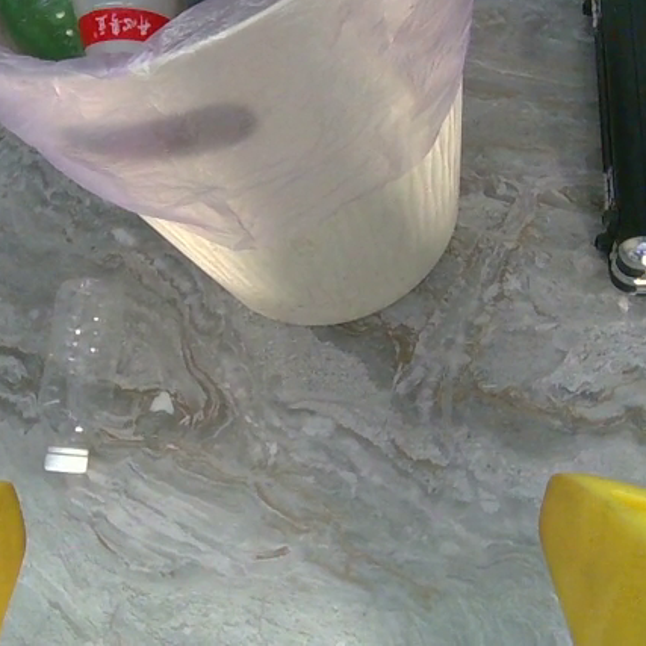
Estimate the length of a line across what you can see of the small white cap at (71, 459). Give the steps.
Actual span ≈ 3.2 cm
Edge pixels: (44, 458), (86, 461)
Span in pixels = √((86 − 44)² + (461 − 458)²) = 42 px
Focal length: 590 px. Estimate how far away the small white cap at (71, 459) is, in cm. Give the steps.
Depth = focal length × actual span ÷ span in pixels = 590 × 3.2 ÷ 42 = 45.0 cm
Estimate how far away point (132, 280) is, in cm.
54.9
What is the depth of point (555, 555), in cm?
9.1
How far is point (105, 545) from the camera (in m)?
0.449
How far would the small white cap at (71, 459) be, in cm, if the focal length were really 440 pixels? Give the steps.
Depth = focal length × actual span ÷ span in pixels = 440 × 3.2 ÷ 42 = 33.5 cm
